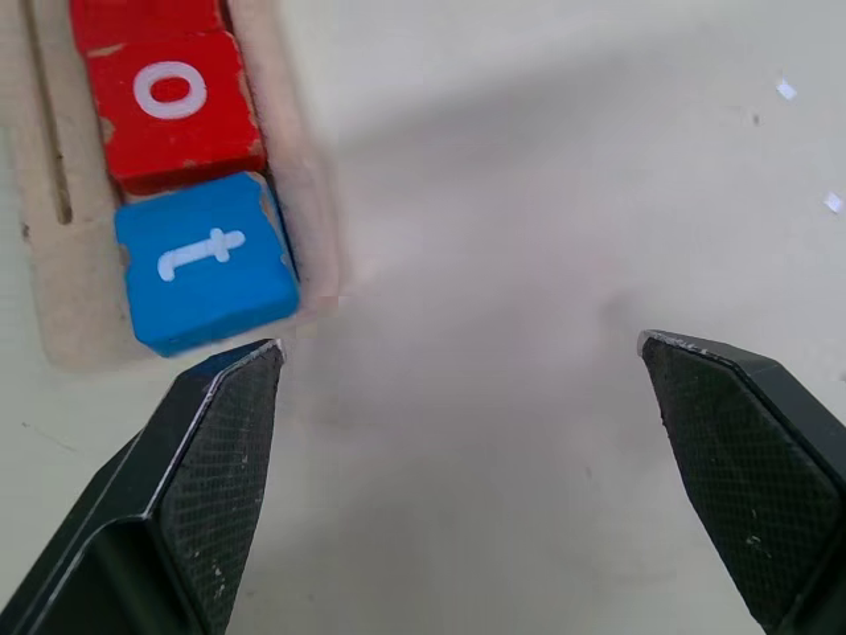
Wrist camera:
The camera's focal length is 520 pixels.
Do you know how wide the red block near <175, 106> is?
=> about 3.1 cm
